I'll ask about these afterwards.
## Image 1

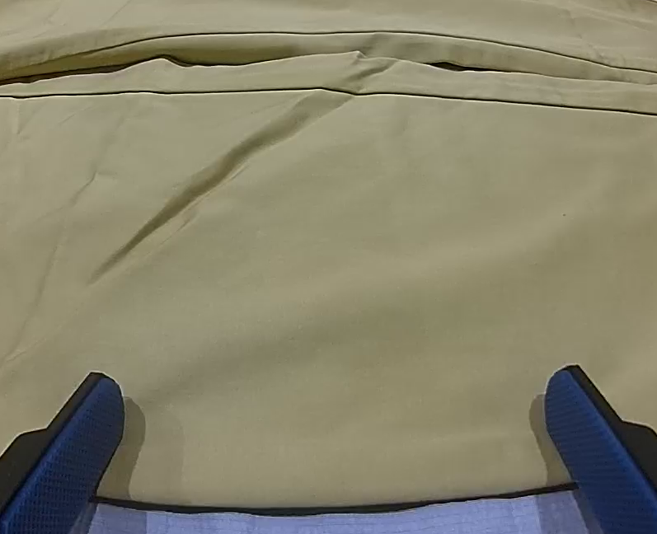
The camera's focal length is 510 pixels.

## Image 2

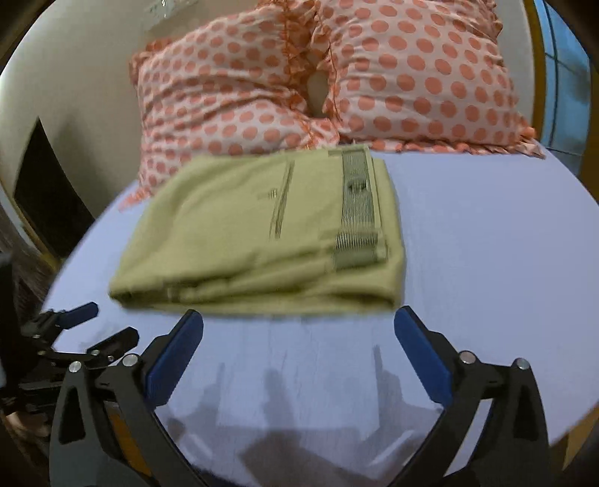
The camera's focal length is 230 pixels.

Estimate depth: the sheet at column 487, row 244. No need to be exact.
7 in

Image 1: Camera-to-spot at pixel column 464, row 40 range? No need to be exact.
9 in

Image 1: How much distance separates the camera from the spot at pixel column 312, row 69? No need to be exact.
9 in

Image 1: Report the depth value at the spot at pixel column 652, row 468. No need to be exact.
3 in

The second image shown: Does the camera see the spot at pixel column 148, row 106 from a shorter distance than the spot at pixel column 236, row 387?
No

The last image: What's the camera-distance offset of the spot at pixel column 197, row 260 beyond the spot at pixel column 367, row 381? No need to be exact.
3 in

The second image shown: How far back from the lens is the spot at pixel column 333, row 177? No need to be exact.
11 in

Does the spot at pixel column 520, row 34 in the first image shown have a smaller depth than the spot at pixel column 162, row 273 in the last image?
No

